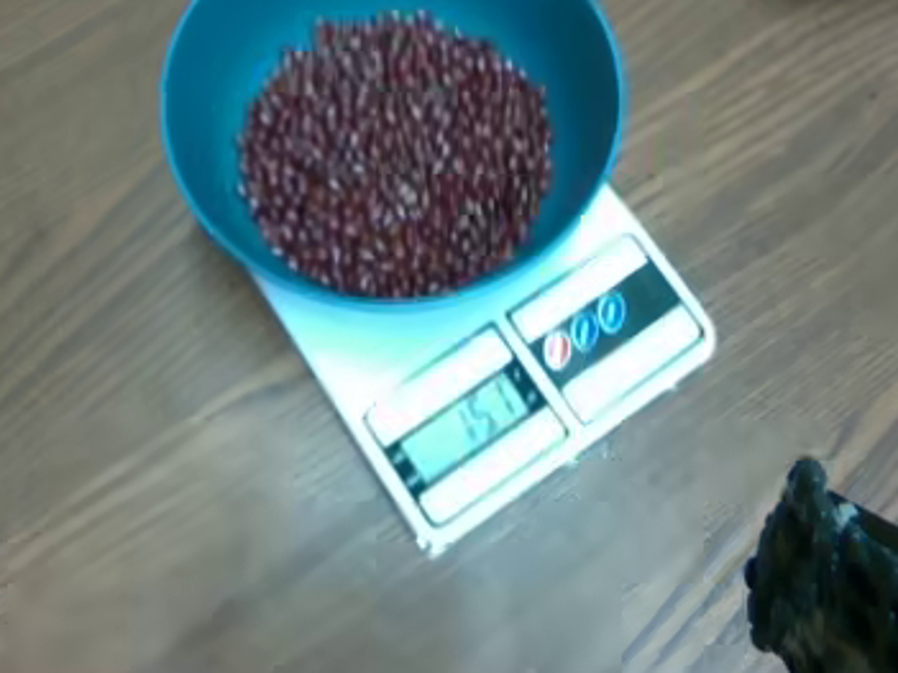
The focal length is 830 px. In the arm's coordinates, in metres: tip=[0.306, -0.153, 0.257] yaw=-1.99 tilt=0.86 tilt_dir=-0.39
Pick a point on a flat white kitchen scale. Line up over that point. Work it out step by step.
Flat white kitchen scale: at (582, 341)
Going straight down, the gripper lands at: (393, 562)
Offset right in the picture ≈ 0.079 m
Offset up in the picture ≈ 0.086 m
Picture right, in the arm's axes = (cos(yaw), sin(yaw)) = (cos(-1.99), sin(-1.99)) = (-0.407, -0.913)
Picture up, in the arm's axes = (-sin(yaw), cos(yaw)) = (0.913, -0.407)
Move = offset right * picture right + offset up * picture up = 0.079 * (-0.407, -0.913) + 0.086 * (0.913, -0.407) = (0.046, -0.107) m
New position = tip + move = (0.306, -0.153) + (0.046, -0.107) = (0.352, -0.260) m
Length of the move = sqrt(0.046^2 + (-0.107)^2) = 0.116 m
Lined up before moving (within 0.02 m)? 0.116 >= 0.02, so no
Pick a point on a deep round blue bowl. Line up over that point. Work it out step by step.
Deep round blue bowl: at (200, 72)
Going straight down, the gripper lands at: (393, 562)
Offset right in the picture ≈ -0.075 m
Offset up in the picture ≈ 0.176 m
Picture right, in the arm's axes = (cos(yaw), sin(yaw)) = (cos(-1.99), sin(-1.99)) = (-0.407, -0.913)
Picture up, in the arm's axes = (-sin(yaw), cos(yaw)) = (0.913, -0.407)
Move = offset right * picture right + offset up * picture up = -0.075 * (-0.407, -0.913) + 0.176 * (0.913, -0.407) = (0.191, -0.003) m
New position = tip + move = (0.306, -0.153) + (0.191, -0.003) = (0.497, -0.156) m
Length of the move = sqrt(0.191^2 + (-0.003)^2) = 0.191 m
Lined up before moving (within 0.02 m)? 0.191 >= 0.02, so no
